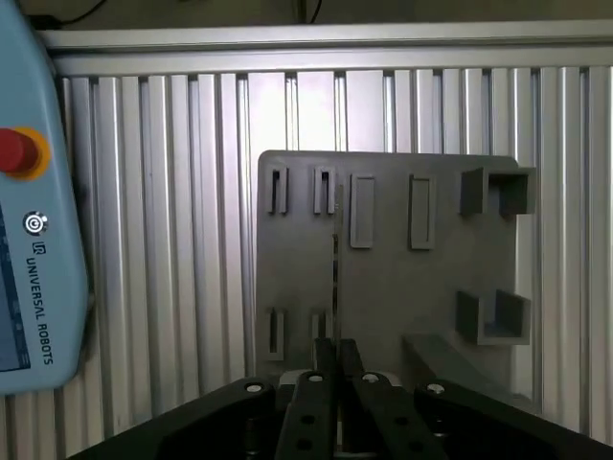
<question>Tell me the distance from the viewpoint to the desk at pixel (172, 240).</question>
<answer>12.0 in.</answer>
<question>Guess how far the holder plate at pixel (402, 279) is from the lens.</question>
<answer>11.8 in.</answer>
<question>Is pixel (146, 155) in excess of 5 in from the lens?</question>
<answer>Yes.</answer>
